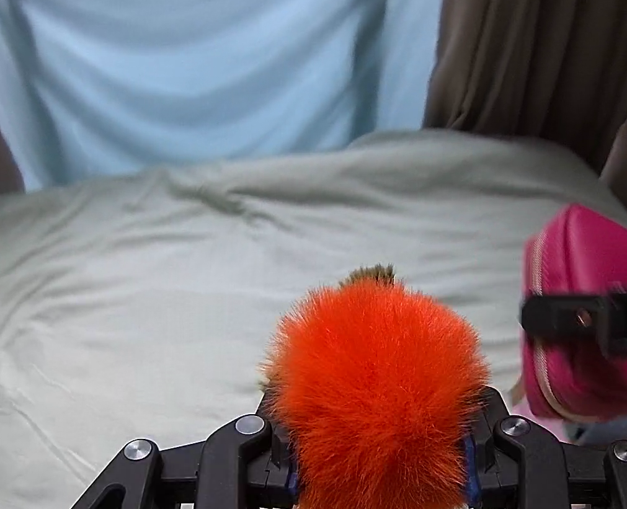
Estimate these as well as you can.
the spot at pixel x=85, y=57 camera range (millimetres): 754
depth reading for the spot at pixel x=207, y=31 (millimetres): 771
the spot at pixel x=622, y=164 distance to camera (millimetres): 744
